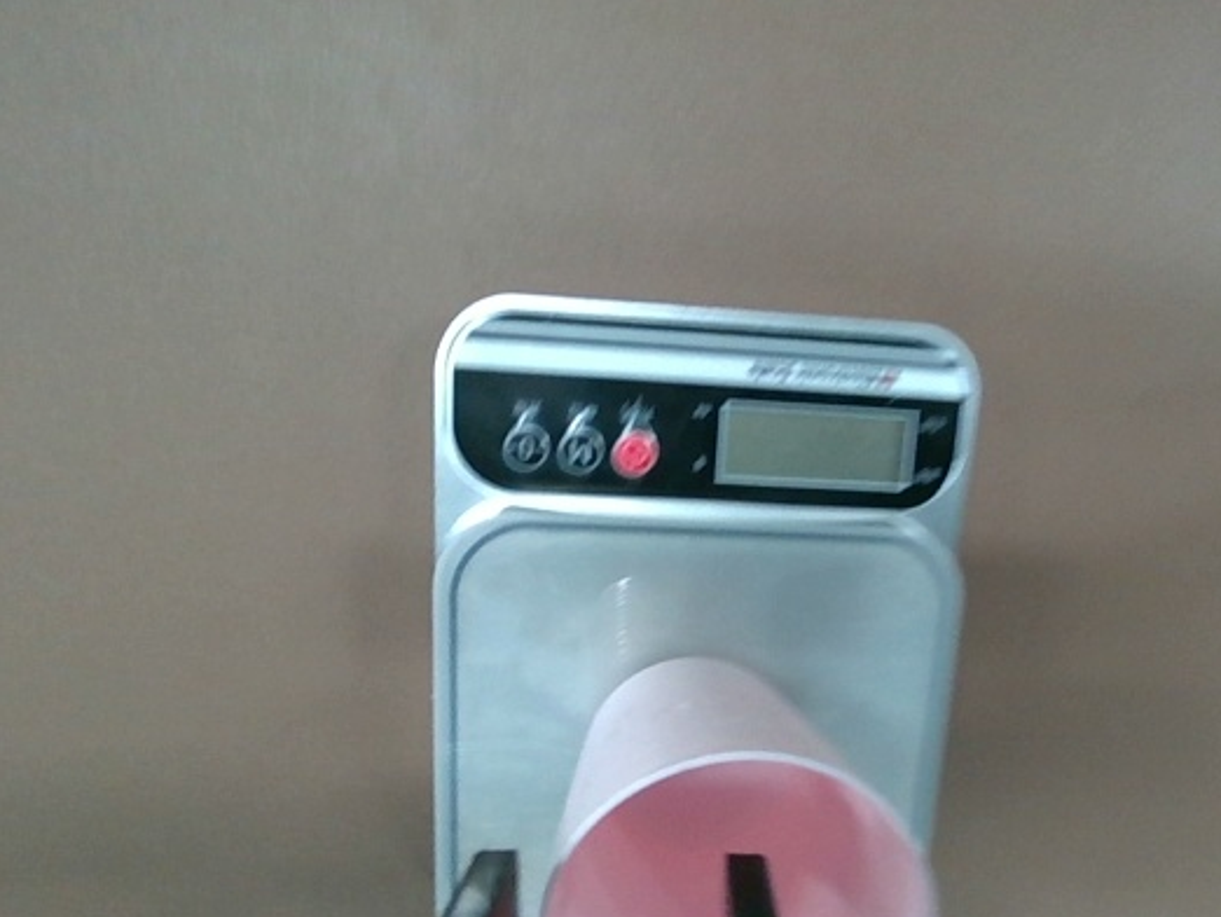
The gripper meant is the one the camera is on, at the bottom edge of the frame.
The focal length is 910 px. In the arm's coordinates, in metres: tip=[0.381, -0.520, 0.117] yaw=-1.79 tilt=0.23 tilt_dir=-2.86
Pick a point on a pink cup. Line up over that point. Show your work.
Pink cup: pixel (658, 915)
Where the gripper would land: (603, 727)
Gap right in the image ≈ 0.009 m
Gap up in the image ≈ -0.033 m
Image right, in the arm's axes = (cos(yaw), sin(yaw)) = (cos(-1.79), sin(-1.79)) = (-0.217, -0.976)
Image up, in the arm's axes = (-sin(yaw), cos(yaw)) = (0.976, -0.217)
Move = gap right × image right + gap up × image up = 0.009 × (-0.217, -0.976) + (-0.033) × (0.976, -0.217) = (-0.034, -0.002) m
Goal = tip + move = (0.381, -0.520) + (-0.034, -0.002) = (0.347, -0.522) m
Distance to move = √((-0.034)² + (-0.002)²) = 0.034 m
Lined up already (within 0.02 m)? 0.034 ≥ 0.02, so no
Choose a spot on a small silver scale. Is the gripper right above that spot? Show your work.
Small silver scale: pixel (702, 440)
Where the gripper would land: (603, 727)
Gap right in the image ≈ 0.031 m
Gap up in the image ≈ 0.067 m
Image right, in the arm's axes = (cos(yaw), sin(yaw)) = (cos(-1.79), sin(-1.79)) = (-0.217, -0.976)
Image up, in the arm's axes = (-sin(yaw), cos(yaw)) = (0.976, -0.217)
Move = gap right × image right + gap up × image up = 0.031 × (-0.217, -0.976) + 0.067 × (0.976, -0.217) = (0.059, -0.045) m
Goal = tip + move = (0.381, -0.520) + (0.059, -0.045) = (0.440, -0.565) m
Distance to move = √(0.059² + (-0.045)²) = 0.074 m
Lined up (within 0.02 m)? 0.074 ≥ 0.02, so no
